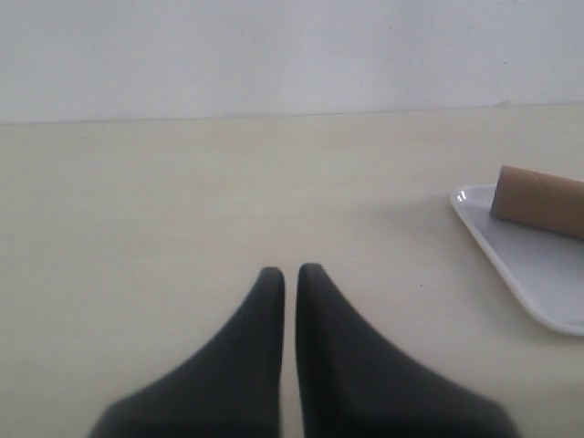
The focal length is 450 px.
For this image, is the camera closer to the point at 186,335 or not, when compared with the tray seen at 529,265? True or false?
True

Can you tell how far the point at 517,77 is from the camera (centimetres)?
Approx. 67.0cm

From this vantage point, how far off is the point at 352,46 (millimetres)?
Approx. 635mm

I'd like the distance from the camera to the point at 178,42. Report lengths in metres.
Approx. 0.621m

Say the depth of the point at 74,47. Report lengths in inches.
Approx. 24.4in

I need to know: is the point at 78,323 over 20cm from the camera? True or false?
True

